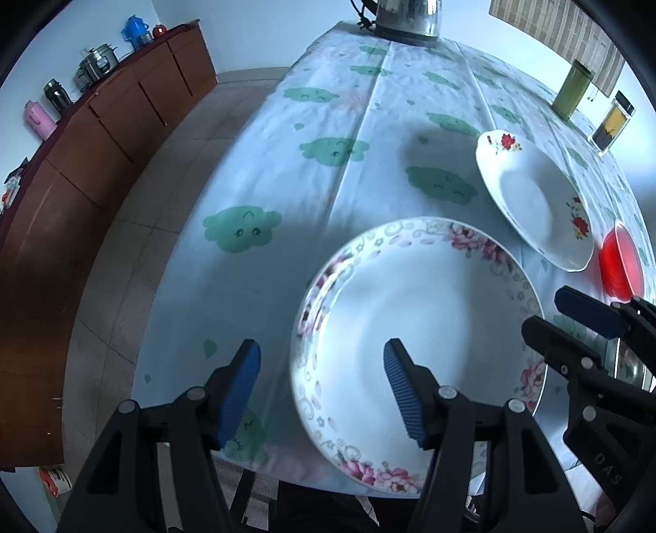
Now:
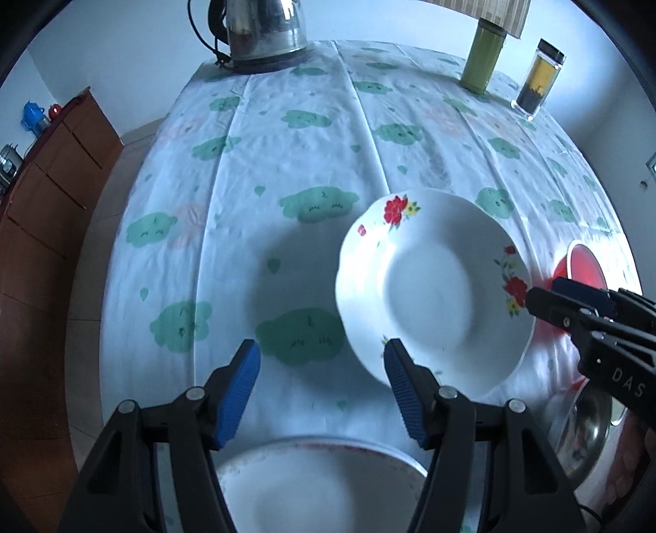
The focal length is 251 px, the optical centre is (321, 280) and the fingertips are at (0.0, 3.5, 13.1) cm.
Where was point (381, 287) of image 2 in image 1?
[497, 180]
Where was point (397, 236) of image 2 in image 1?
[506, 157]
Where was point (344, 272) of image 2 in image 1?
[480, 151]
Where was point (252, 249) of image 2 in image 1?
[407, 127]
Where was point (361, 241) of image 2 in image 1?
[488, 145]
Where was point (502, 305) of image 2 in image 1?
[571, 231]
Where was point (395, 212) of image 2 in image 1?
[507, 142]
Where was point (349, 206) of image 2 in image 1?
[474, 134]
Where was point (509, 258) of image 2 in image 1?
[575, 204]
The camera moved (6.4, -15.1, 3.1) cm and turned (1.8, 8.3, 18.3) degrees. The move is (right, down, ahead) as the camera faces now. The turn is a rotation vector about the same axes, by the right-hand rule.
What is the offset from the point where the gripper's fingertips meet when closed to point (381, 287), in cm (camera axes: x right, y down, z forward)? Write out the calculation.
Match in image 1: (497, 180)
Lens distortion: too large to triangulate
Depth ~ 19.3 cm
Right of the camera = (x - centre x) * depth / focal length = (381 - 321) * 19.3 / 251 = 4.6 cm
Down from the camera = (y - centre y) * depth / focal length = (287 - 280) * 19.3 / 251 = 0.5 cm
Offset = (right, down, depth) - fingertips = (4.6, 0.5, 19.3) - (0.0, 3.5, 13.1) = (4.6, -3.0, 6.2) cm
Is that point where the fingertips would close? no
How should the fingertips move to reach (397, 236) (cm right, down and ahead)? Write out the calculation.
Match in image 1: (506, 157)
Lens distortion: too large to triangulate
Depth ~ 20.2 cm
Right of the camera ~ 6.4 cm
Down from the camera ~ -3.6 cm
Offset = (right, down, depth) - fingertips = (6.4, -3.6, 20.2) - (0.0, 3.5, 13.1) = (6.4, -7.1, 7.1) cm
Is that point where the fingertips would close? no
